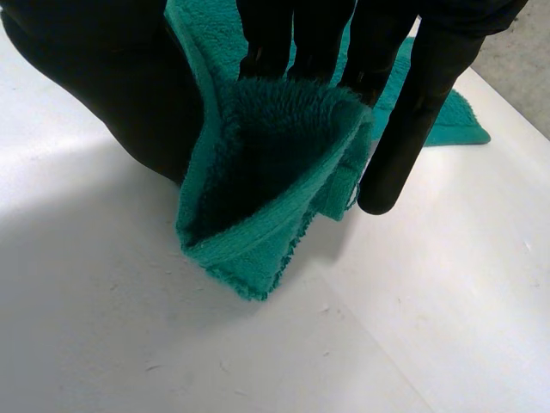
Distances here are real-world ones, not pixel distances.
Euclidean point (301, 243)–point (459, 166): 191 mm
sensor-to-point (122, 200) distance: 117 mm
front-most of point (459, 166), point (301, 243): point (301, 243)
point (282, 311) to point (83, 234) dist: 70 mm
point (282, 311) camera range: 121 mm
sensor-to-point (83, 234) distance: 105 mm
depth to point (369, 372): 123 mm
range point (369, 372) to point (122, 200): 107 mm
